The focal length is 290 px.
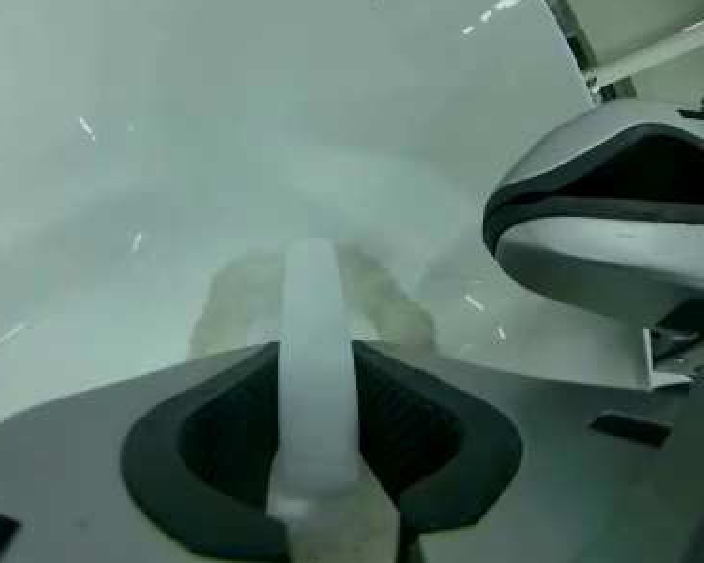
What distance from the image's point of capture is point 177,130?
223 millimetres

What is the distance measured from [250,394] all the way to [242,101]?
0.212 meters

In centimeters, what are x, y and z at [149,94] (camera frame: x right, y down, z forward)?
(-20.6, -18.3, 20.6)

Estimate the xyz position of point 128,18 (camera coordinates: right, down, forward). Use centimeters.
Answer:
(-22.3, -25.4, 15.5)

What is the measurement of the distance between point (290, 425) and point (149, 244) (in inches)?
11.03

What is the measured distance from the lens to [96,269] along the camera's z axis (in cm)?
25.2

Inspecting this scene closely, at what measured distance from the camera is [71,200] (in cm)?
23.7

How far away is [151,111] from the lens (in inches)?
8.57

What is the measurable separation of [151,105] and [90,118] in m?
0.122

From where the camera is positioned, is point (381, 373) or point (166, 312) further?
point (166, 312)

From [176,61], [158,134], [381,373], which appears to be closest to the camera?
[381,373]

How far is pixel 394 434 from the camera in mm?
84

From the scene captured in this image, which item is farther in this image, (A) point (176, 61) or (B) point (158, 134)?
(B) point (158, 134)

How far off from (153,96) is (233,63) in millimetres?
118

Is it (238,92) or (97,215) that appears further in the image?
(97,215)

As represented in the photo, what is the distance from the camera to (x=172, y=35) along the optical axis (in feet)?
0.528

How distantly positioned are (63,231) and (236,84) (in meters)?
0.272

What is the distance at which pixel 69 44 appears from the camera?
0.580 feet

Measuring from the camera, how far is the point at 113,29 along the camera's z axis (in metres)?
0.165

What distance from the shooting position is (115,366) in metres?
0.246

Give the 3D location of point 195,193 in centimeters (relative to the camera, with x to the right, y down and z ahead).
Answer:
(-15.9, -8.4, 25.4)

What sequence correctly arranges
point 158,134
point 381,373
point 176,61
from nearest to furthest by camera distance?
point 381,373
point 176,61
point 158,134

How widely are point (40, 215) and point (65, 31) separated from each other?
0.836 ft
